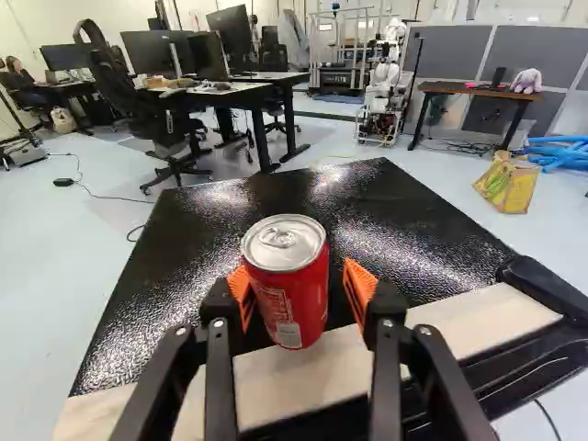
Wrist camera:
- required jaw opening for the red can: 2.1 in
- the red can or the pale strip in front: The red can
